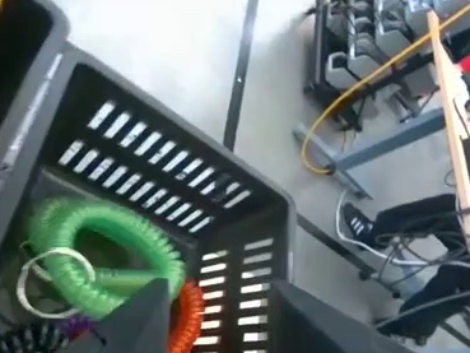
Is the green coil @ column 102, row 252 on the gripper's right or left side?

left

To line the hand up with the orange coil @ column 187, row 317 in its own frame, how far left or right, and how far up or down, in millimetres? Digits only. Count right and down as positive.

[-11, 45]

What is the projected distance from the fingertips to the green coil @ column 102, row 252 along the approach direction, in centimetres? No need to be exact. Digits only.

6

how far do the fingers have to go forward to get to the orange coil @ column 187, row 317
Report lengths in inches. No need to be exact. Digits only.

2

